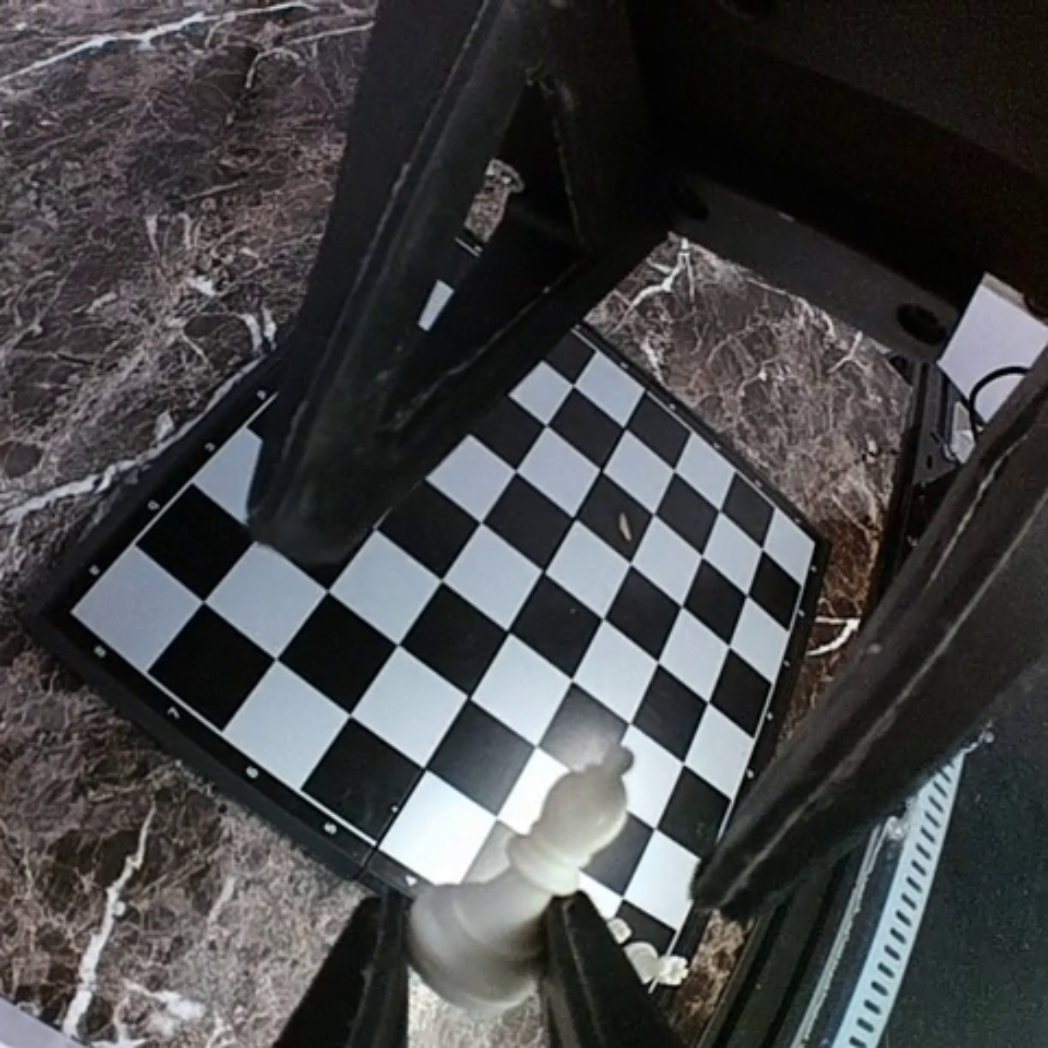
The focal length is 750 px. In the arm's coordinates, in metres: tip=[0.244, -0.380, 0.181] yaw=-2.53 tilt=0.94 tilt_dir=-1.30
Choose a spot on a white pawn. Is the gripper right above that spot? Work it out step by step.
White pawn: at (472, 933)
Spot straight below the gripper: (475, 923)
Gap right in the image ≈ -0.006 m
Gap up in the image ≈ 0.000 m
Image right, in the arm's axes = (cos(yaw), sin(yaw)) = (cos(-2.53), sin(-2.53)) = (-0.819, -0.574)
Image up, in the arm's axes = (-sin(yaw), cos(yaw)) = (0.574, -0.819)
Move = gap right × image right + gap up × image up = -0.006 × (-0.819, -0.574) + 0.000 × (0.574, -0.819) = (0.005, 0.003) m
Target = tip + move = (0.244, -0.380) + (0.005, 0.003) = (0.249, -0.377) m
Distance to move = √(0.005² + 0.003²) = 0.006 m
Lined up (within 0.02 m)? 0.006 < 0.02, so yes
